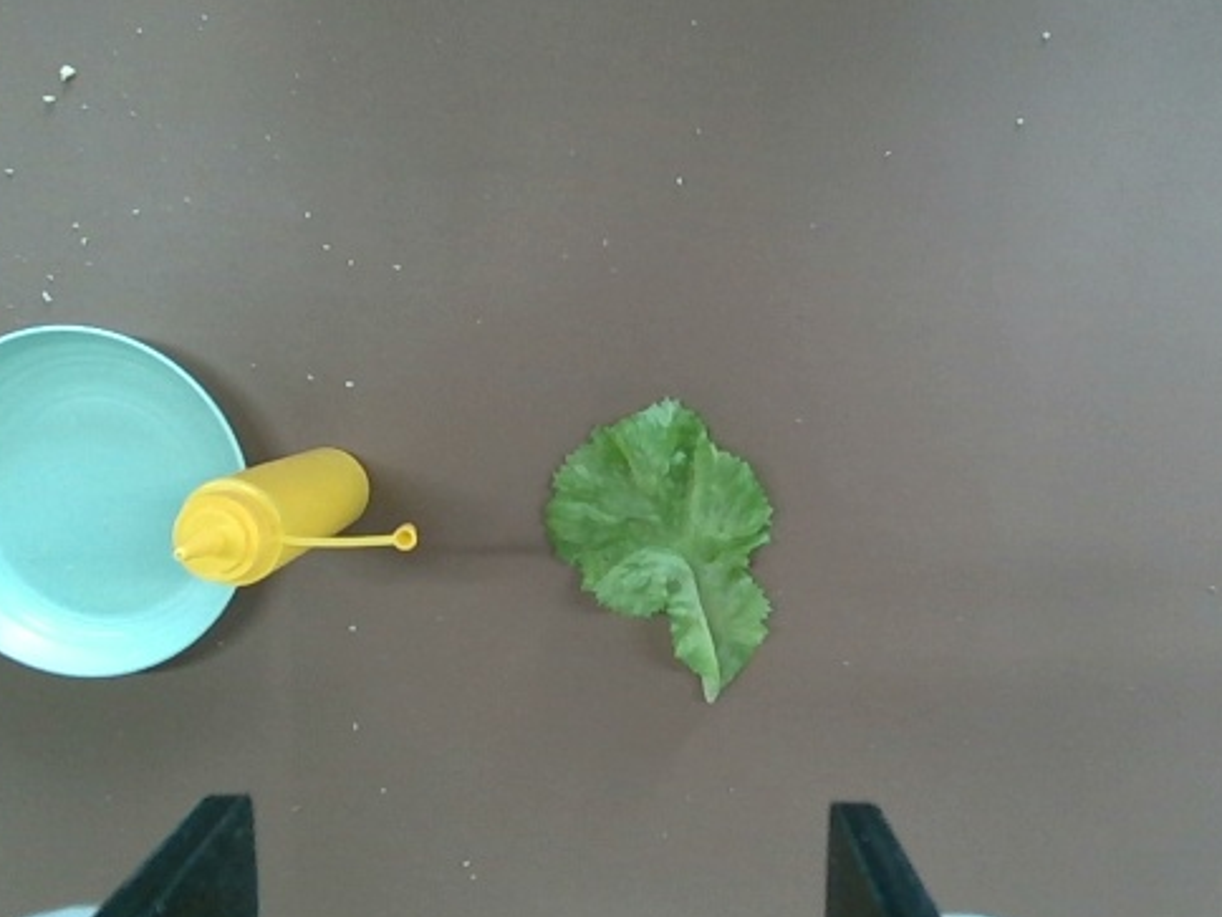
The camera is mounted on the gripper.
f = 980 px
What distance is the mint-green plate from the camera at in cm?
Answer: ~56.0 cm.
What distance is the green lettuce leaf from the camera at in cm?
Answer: ~54.8 cm.
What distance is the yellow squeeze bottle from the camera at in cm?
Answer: ~41.8 cm.
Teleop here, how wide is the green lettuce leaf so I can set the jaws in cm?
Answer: ~15.0 cm.
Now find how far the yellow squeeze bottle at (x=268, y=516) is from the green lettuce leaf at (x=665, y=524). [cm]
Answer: ~21.9 cm.
